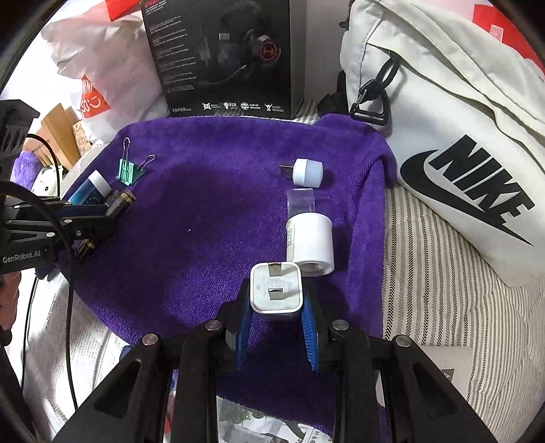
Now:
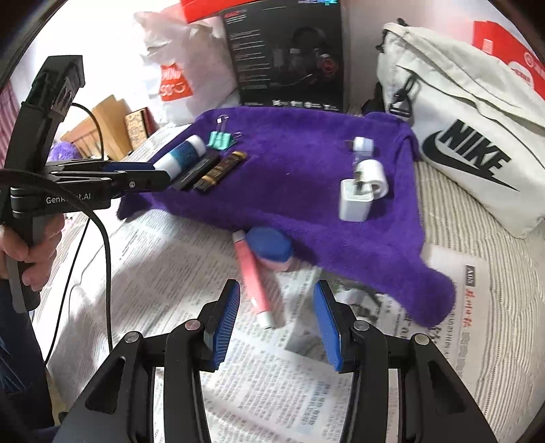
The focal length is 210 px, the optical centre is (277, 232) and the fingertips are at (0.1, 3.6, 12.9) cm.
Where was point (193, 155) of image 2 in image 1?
[96, 197]
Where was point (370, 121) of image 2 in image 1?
[323, 130]
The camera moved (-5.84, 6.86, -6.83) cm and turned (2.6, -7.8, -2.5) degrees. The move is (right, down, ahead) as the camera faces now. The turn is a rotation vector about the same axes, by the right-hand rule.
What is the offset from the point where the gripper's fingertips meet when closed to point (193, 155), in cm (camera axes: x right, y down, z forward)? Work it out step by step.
Same point in image 1: (96, 197)
Lens distortion: too large to triangulate
Depth by eye ≈ 26.2 cm
Right of the camera ≈ -11.7 cm
Down from the camera ≈ -10.7 cm
Offset = (right, down, depth) - fingertips = (-11.7, -10.7, 26.2) - (0.1, 3.6, 12.9) = (-11.8, -14.3, 13.3) cm
Between the fingers? no
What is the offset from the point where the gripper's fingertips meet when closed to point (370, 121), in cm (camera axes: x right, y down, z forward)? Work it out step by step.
Same point in image 1: (323, 130)
Lens distortion: too large to triangulate
Depth by eye ≈ 23.6 cm
Right of the camera ≈ 12.7 cm
Down from the camera ≈ -15.0 cm
Offset = (right, down, depth) - fingertips = (12.7, -15.0, 23.6) - (0.1, 3.6, 12.9) = (12.6, -18.6, 10.7) cm
Between the fingers? no
